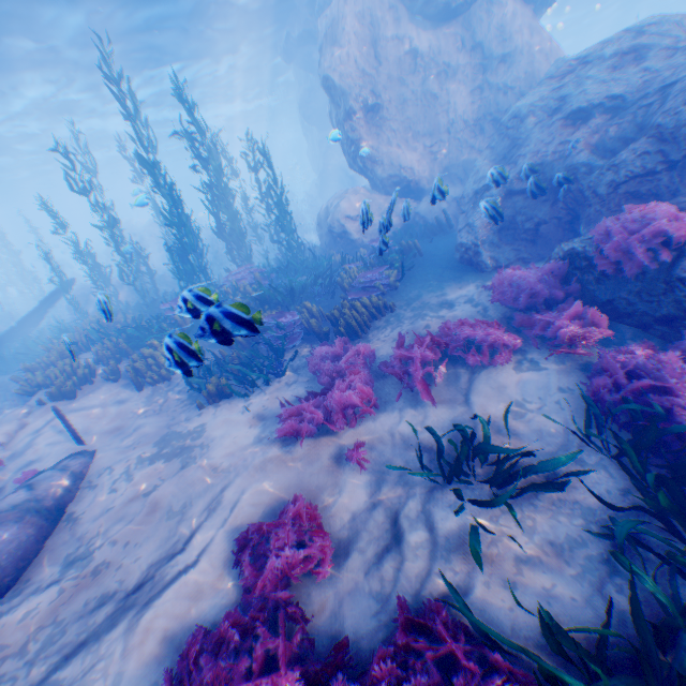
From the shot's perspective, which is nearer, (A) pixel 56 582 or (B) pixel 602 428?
(B) pixel 602 428

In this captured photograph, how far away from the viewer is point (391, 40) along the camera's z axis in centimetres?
1301

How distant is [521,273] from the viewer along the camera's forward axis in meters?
6.45

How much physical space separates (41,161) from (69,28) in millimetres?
26838

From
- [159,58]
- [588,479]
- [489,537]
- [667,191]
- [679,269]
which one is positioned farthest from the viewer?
[159,58]

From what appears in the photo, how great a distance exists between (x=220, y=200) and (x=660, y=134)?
40.1 ft

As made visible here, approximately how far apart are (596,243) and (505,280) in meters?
1.62

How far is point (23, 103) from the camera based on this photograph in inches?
846

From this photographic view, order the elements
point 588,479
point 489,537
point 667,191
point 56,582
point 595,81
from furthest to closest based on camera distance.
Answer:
point 595,81, point 667,191, point 56,582, point 588,479, point 489,537

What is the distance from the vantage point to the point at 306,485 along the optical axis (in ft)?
16.4

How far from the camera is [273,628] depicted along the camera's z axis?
3.39m

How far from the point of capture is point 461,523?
3.91 m

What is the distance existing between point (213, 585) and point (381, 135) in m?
14.5

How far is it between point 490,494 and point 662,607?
1599 millimetres

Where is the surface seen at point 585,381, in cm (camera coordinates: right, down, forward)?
(356, 56, 502)

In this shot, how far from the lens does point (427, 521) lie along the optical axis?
404 centimetres

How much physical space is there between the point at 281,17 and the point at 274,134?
37301 millimetres

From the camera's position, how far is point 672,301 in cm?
498

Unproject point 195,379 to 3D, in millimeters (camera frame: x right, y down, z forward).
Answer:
(-3558, 893, 8281)

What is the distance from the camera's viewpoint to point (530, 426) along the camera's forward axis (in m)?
4.77

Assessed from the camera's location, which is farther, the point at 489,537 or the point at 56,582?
the point at 56,582

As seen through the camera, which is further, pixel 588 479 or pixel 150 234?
pixel 150 234

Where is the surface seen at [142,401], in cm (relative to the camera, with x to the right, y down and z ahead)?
(-512, 149, 874)
